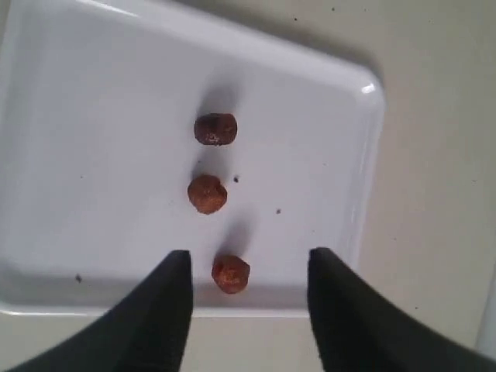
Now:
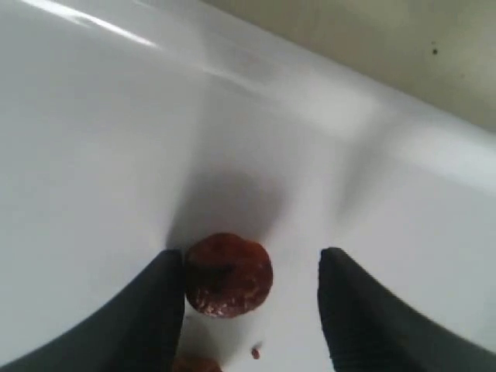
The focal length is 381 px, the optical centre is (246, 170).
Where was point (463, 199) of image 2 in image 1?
[328, 93]
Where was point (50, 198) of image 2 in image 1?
[127, 101]
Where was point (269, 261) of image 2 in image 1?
[235, 122]
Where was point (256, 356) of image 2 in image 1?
[237, 181]
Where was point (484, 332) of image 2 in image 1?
[358, 169]
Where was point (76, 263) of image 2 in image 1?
[142, 134]
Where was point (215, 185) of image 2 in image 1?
[202, 92]
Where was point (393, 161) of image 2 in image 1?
[287, 75]
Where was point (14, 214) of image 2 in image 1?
[112, 110]
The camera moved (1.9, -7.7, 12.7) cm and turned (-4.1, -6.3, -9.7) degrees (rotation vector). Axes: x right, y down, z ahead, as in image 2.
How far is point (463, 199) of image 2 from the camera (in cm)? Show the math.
Same point in image 1: (328, 93)
Lens distortion: small
Corrected for the turn = (328, 93) rotated by (4.1, 6.3, 9.7) degrees = (390, 81)
Shift in y = 81 - 199 = -118 px
Pixels from centre = 81 - 170 = -89 px
Depth = (focal length × move down - pixels from centre × move ahead) / shift = (381 × (-7.7) - (-89) × 12.7) / (-118) = (-2933.7 - (-1130.3)) / (-118) = -1803.4 / (-118) = 15.3 cm
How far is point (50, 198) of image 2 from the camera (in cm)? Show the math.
Same point in image 1: (127, 101)
Lens distortion: small
Corrected for the turn = (127, 101) rotated by (4.1, 6.3, 9.7) degrees = (185, 59)
Shift in y = 59 - 198 = -139 px
Pixels from centre = 59 - 170 = -111 px
Depth = (focal length × move down - pixels from centre × move ahead) / shift = (381 × (-7.7) - (-111) × 12.7) / (-139) = (-2933.7 - (-1409.7)) / (-139) = -1524 / (-139) = 11.0 cm
